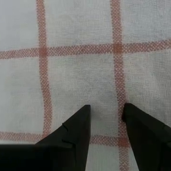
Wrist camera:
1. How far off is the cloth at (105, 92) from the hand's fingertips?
1.5 centimeters
